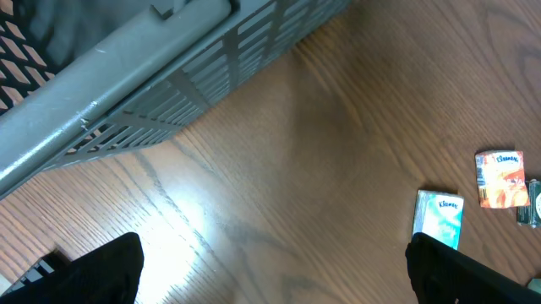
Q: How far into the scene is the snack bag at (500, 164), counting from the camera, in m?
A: ~0.354 m
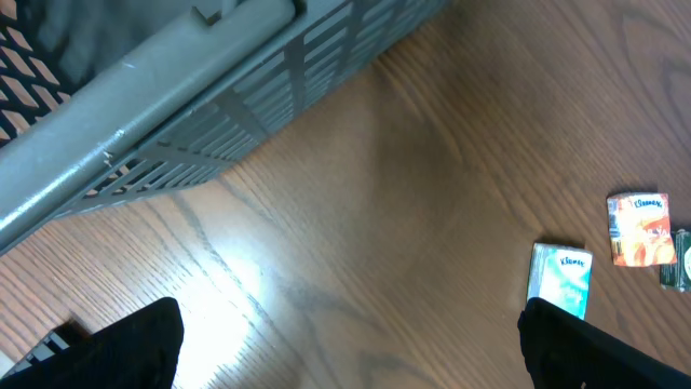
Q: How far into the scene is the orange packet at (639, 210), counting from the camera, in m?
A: ~0.355 m
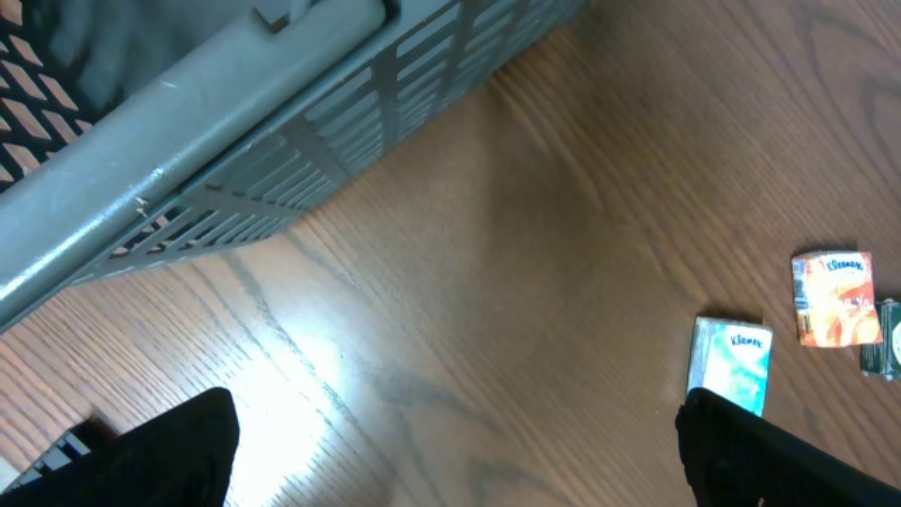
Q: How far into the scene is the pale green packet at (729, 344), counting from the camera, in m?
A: ~0.344 m
